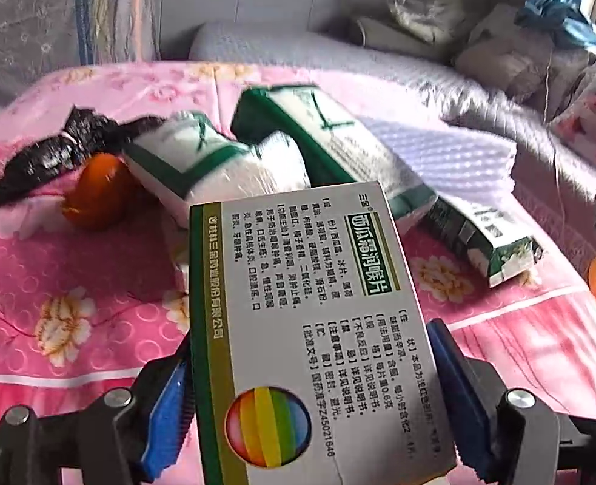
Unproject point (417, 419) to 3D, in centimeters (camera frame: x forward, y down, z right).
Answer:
(8.4, 4.5, 3.0)

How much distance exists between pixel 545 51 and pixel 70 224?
195.8 centimetres

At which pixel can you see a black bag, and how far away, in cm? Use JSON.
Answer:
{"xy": [48, 148], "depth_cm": 28.2}

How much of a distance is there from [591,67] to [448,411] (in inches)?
72.45

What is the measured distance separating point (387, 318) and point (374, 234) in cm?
2.7

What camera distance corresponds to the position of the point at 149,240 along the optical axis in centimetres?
25.7

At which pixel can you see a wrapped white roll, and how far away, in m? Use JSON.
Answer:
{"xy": [224, 160], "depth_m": 0.199}

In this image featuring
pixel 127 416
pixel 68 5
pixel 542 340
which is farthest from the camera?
pixel 68 5

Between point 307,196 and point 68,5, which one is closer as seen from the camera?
point 307,196

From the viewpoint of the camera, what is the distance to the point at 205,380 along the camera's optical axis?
0.090 metres

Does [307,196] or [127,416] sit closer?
[127,416]

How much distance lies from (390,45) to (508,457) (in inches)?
76.68

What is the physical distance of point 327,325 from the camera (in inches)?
3.84

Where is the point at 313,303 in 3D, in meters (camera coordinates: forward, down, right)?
(0.101, 0.017, 0.004)

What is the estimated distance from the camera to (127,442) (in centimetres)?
6.6

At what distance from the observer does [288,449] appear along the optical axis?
8.0cm

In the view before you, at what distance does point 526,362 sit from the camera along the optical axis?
8.08 inches

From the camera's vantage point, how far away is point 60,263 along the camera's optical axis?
226mm

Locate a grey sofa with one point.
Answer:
(321, 45)

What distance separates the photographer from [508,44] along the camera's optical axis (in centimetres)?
149.5
